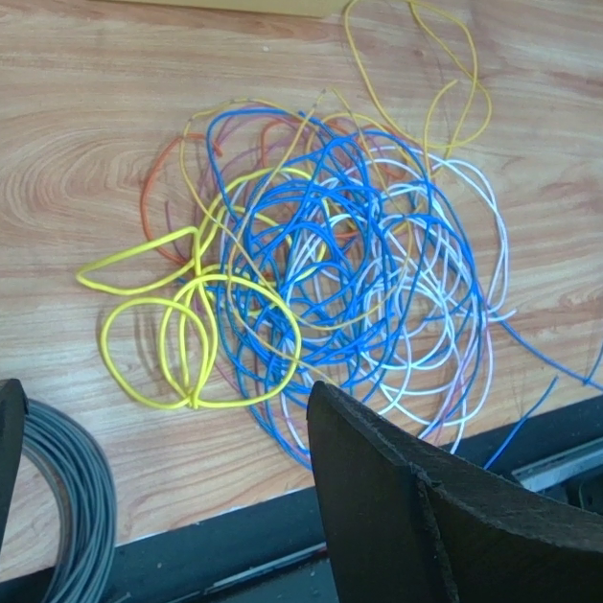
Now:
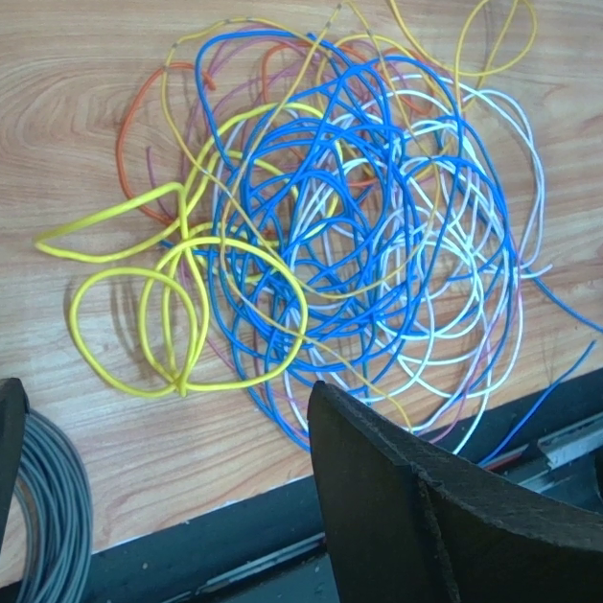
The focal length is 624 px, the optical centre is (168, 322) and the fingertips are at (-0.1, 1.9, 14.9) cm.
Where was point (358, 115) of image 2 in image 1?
[341, 179]
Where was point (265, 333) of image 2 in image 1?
[265, 358]
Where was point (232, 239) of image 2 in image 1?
[237, 277]
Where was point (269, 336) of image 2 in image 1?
[269, 361]
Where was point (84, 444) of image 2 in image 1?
[111, 449]
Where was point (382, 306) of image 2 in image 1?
[365, 338]
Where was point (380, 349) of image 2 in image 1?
[363, 376]
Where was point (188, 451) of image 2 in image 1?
[198, 460]
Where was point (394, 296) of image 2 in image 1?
[375, 331]
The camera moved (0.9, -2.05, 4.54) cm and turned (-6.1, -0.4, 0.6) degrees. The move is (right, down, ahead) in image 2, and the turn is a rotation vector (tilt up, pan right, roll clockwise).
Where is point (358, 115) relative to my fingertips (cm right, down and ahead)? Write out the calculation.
In image 1: (341, 179)
Lens distortion: small
With the camera's turn undone = (341, 179) rotated by (6.1, 0.4, -0.6) degrees = (349, 105)
Disparity in y = 105 − 115 = -10 px
Pixels from centre = 105 − 322 = -217 px
Depth = (focal length × move down − pixels from centre × move ahead) ÷ disparity = (624 × (-2.05) − (-217) × 4.54) ÷ (-10) = (-1279.2 − (-985.18)) ÷ (-10) = -294.02 ÷ (-10) = 29.4 cm
Right of the camera = (x − centre x) × depth ÷ focal length = (358 − 168) × 29.4 ÷ 624 = 9.0 cm
Down from the camera = (y − centre y) × depth ÷ focal length = (115 − 322) × 29.4 ÷ 624 = -9.8 cm
Offset = (right, down, depth) − fingertips = (9.0, -9.8, 29.4) − (-0.1, 1.9, 14.9) = (9.1, -11.7, 14.5) cm
Between the fingers? no
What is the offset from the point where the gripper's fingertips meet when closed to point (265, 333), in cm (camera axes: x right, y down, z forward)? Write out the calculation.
In image 1: (265, 358)
Lens distortion: small
With the camera's turn undone = (265, 358) rotated by (6.1, 0.4, -0.6) degrees = (269, 290)
Disparity in y = 290 − 333 = -43 px
Pixels from centre = 290 − 322 = -32 px
Depth = (focal length × move down − pixels from centre × move ahead) ÷ disparity = (624 × (-2.05) − (-32) × 4.54) ÷ (-43) = (-1279.2 − (-145.28)) ÷ (-43) = -1133.92 ÷ (-43) = 26.4 cm
Right of the camera = (x − centre x) × depth ÷ focal length = (265 − 168) × 26.4 ÷ 624 = 4.1 cm
Down from the camera = (y − centre y) × depth ÷ focal length = (333 − 322) × 26.4 ÷ 624 = 0.5 cm
Offset = (right, down, depth) − fingertips = (4.1, 0.5, 26.4) − (-0.1, 1.9, 14.9) = (4.2, -1.4, 11.5) cm
Between the fingers? no
